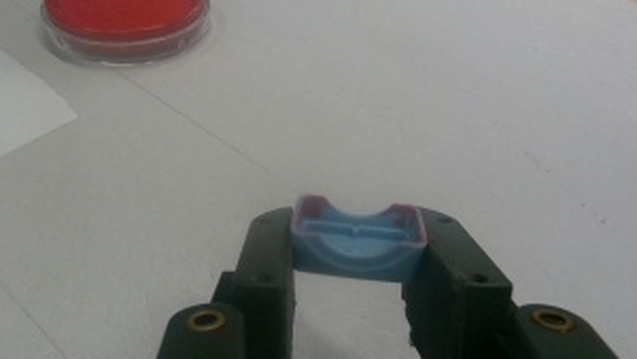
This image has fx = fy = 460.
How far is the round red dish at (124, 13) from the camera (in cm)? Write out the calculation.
True size ≈ 7.5 cm
Opposite edges: (43, 13), (207, 13)
Size in pixels = 207 - 43 = 164 px
Distance from the camera = focal length · true size / size in pixels = 460 · 7.5 / 164 = 21.0 cm
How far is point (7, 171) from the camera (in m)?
0.167
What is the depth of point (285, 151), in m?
0.186
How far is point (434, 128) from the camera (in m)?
0.203
